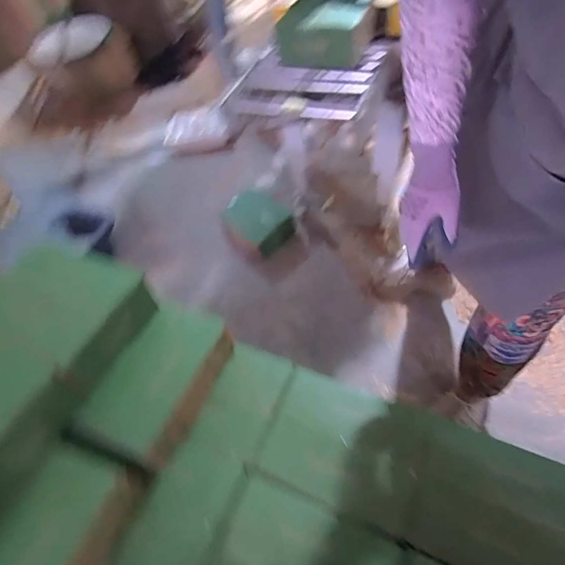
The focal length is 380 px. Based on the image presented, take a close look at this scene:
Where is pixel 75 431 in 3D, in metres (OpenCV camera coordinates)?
(-0.308, 0.223, 0.585)

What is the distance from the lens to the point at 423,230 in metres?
0.51

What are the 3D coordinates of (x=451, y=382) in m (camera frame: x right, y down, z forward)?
(0.482, 0.286, 1.046)

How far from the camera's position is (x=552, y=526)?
515mm

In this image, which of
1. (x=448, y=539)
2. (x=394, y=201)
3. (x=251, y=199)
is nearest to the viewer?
(x=448, y=539)

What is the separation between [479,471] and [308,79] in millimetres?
880

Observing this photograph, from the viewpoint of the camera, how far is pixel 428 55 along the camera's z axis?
411mm

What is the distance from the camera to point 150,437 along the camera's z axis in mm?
611

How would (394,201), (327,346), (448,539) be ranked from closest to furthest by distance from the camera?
1. (448,539)
2. (327,346)
3. (394,201)

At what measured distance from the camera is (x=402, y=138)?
3.637ft

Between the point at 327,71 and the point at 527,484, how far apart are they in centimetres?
92.1

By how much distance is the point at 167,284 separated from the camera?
142.0 centimetres

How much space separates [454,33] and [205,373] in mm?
603

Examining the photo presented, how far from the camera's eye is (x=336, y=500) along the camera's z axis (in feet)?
1.82

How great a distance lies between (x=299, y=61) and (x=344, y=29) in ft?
0.40

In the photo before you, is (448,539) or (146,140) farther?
(146,140)

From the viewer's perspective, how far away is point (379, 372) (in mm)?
1116

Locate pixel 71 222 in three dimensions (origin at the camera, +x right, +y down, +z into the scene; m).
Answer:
(-0.857, -0.245, 1.595)

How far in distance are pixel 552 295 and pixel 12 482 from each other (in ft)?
2.70

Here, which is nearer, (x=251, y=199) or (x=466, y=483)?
(x=466, y=483)

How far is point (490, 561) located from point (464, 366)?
42.8cm

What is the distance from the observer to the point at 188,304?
1.32m

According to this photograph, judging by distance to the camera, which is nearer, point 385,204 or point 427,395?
point 427,395
